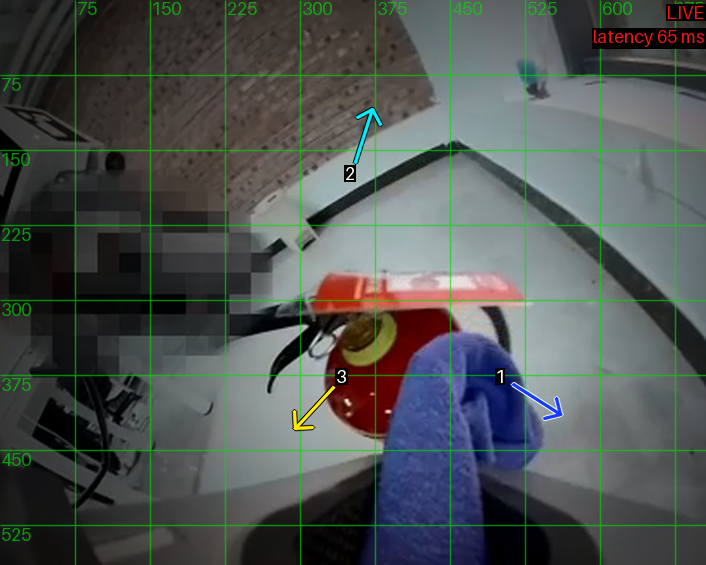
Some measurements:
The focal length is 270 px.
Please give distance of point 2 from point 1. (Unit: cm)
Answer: 197.6cm
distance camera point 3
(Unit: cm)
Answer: 79.4cm
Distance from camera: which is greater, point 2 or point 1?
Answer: point 2
